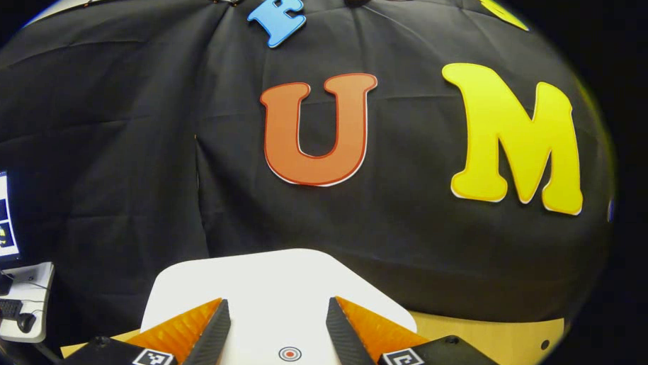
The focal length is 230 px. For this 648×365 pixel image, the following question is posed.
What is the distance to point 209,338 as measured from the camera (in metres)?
0.077

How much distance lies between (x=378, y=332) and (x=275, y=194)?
0.529 m

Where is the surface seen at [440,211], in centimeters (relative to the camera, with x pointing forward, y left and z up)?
(40.7, -23.5, -5.6)

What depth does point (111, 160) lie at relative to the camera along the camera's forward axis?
0.478 metres

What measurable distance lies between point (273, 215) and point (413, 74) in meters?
0.536

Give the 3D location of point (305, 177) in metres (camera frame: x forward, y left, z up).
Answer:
(0.547, 0.044, 0.014)

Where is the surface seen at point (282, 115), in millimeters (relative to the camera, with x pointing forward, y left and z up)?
(570, 101, 205)

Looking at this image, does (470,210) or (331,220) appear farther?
(331,220)

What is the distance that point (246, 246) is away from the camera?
2.208 feet

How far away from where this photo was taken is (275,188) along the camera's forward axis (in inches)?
23.36

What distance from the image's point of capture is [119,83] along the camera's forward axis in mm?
450

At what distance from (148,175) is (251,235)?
0.417 metres

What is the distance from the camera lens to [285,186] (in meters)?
0.578

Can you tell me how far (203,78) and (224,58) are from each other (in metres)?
0.114

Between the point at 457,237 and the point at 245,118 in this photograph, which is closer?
the point at 457,237

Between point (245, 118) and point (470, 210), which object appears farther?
point (245, 118)

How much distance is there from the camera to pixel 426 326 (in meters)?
0.413

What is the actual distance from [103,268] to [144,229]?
253mm

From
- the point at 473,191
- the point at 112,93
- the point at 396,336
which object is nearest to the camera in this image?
the point at 396,336

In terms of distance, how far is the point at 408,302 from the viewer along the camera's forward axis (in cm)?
45.3

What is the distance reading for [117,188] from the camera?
498 mm

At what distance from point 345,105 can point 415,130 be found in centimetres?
16.5

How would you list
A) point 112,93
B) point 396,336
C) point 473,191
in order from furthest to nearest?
point 112,93, point 473,191, point 396,336
